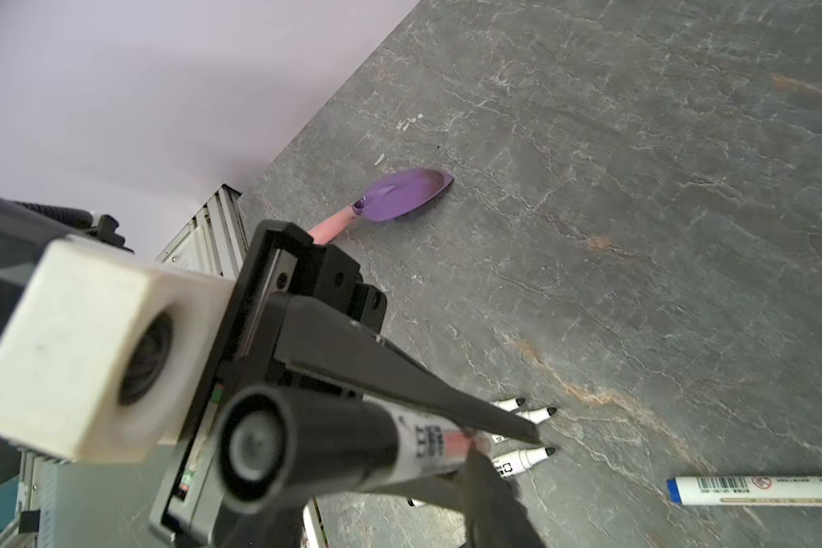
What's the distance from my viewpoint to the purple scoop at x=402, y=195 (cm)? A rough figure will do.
46

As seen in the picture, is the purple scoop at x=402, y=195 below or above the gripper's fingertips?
above

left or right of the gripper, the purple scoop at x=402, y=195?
right

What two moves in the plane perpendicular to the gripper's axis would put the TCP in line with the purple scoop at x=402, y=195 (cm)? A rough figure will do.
right by 3, down by 9

